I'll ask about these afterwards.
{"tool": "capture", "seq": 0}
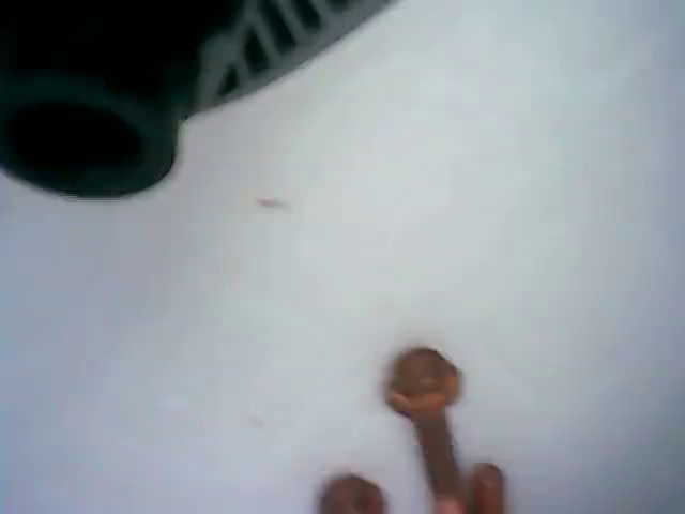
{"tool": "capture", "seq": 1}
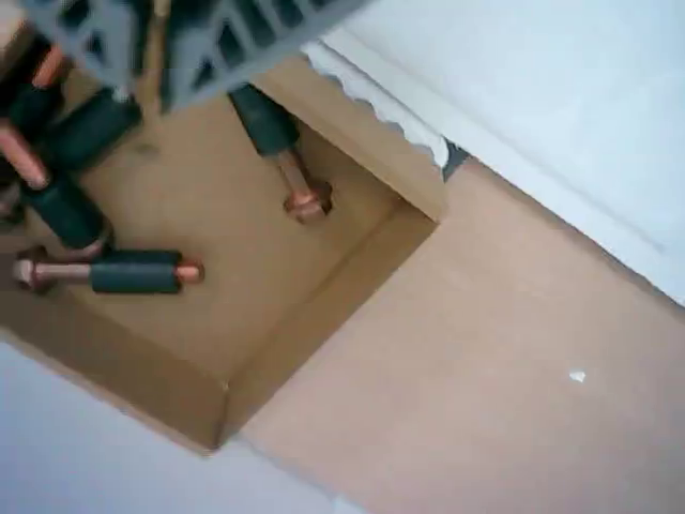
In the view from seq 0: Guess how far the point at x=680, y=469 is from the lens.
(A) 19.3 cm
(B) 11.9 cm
(A) 19.3 cm
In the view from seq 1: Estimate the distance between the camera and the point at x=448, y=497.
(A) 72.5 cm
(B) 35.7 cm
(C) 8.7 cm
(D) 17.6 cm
(B) 35.7 cm
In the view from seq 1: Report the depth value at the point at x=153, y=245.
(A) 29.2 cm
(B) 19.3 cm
(A) 29.2 cm
